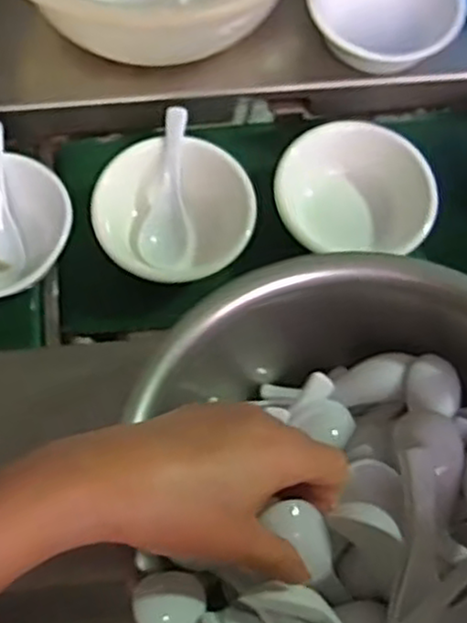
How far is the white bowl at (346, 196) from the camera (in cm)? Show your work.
Edge pixels: (273, 188), (438, 188)
Real span ≈ 12.2 cm
Span in the image = 438 - 273 = 165 px
Focal length ≈ 730 px
Distance = focal length * real span / span in the image = 730 * 12.2 / 165 = 54.0 cm
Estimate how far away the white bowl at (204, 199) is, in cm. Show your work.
Edge pixels: (90, 209), (256, 209)
Real span ≈ 12.3 cm
Span in the image = 256 - 90 = 166 px
Distance = focal length * real span / span in the image = 730 * 12.3 / 166 = 54.1 cm
